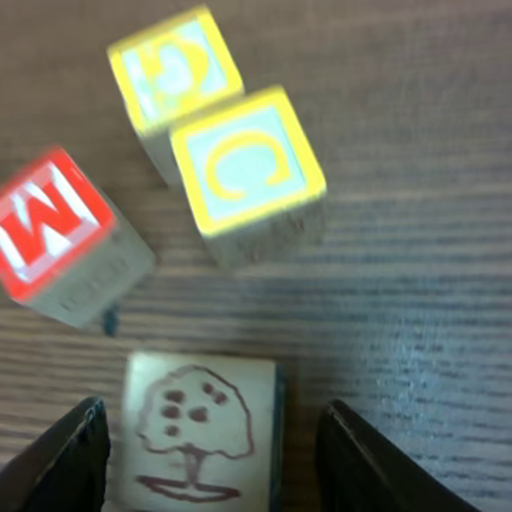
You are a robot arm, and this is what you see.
Moving the red-faced cube at (68, 255) which way, left or right, would make it more off-centre in the picture? Answer: left
Which half of the photo could you skip when looking for the red-faced cube at (68, 255), right or left? Answer: right
Sorting the printed symbol at (195, 417) and the red-faced cube at (68, 255) by pixel row counted from the top, largest first, which ends up first in the list: the printed symbol at (195, 417) or the red-faced cube at (68, 255)? Answer: the printed symbol
